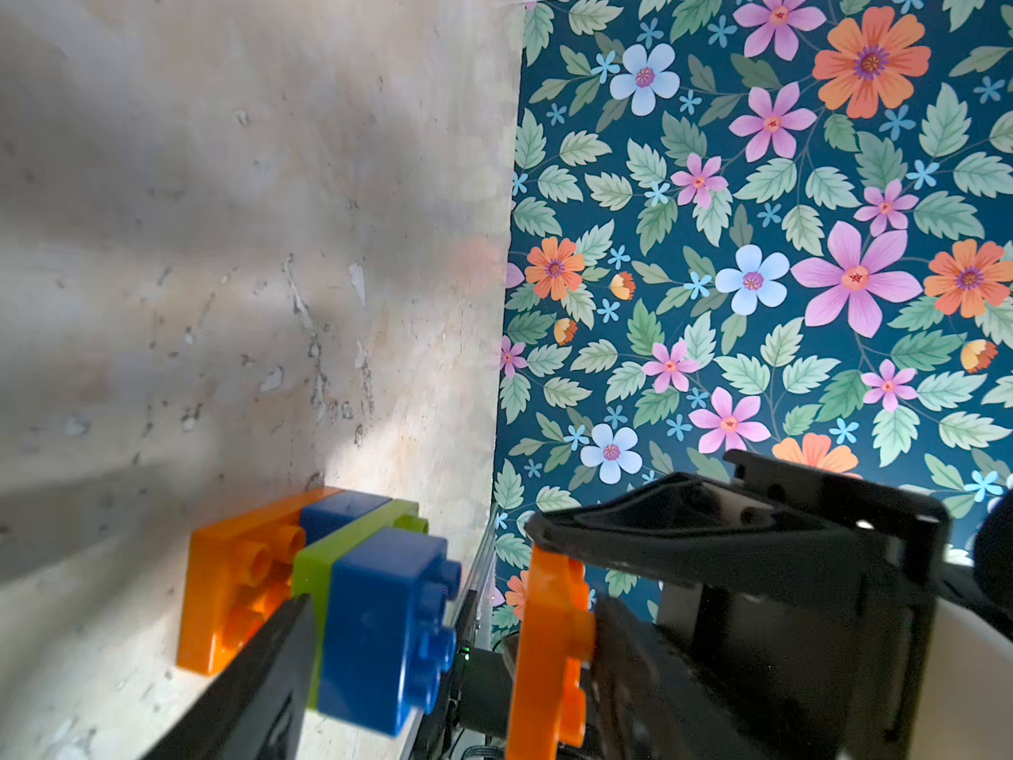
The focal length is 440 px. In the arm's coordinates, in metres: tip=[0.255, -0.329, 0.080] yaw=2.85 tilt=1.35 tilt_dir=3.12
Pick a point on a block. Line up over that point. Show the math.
Block: at (389, 647)
Where the gripper would land: (458, 618)
Gap right in the picture ≈ -0.010 m
Gap up in the picture ≈ 0.000 m
Picture right, in the arm's axes = (cos(yaw), sin(yaw)) = (cos(2.85), sin(2.85)) = (-0.958, 0.287)
Picture up, in the arm's axes = (-sin(yaw), cos(yaw)) = (-0.287, -0.958)
Move = gap right × picture right + gap up × picture up = -0.010 × (-0.958, 0.287) + 0.000 × (-0.287, -0.958) = (0.010, -0.003) m
Goal = tip + move = (0.255, -0.329) + (0.010, -0.003) = (0.265, -0.332) m
Distance to move = √(0.010² + (-0.003)²) = 0.010 m
Lined up already (within 0.02 m)? 0.010 < 0.02, so yes
